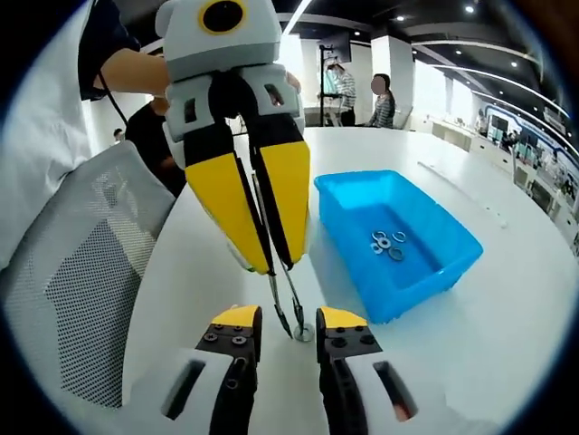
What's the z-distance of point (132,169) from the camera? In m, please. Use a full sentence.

In camera coordinates, point (132,169) has a depth of 0.232 m.

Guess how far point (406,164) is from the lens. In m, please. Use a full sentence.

Point (406,164) sits 0.393 m from the camera.

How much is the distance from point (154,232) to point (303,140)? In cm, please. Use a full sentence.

The 3D distance between point (154,232) and point (303,140) comes to 28.1 cm.

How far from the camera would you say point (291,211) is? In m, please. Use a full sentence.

Seen from the camera, point (291,211) lies at a depth of 0.069 m.

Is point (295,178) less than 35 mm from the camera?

no

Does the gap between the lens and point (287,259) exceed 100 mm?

no

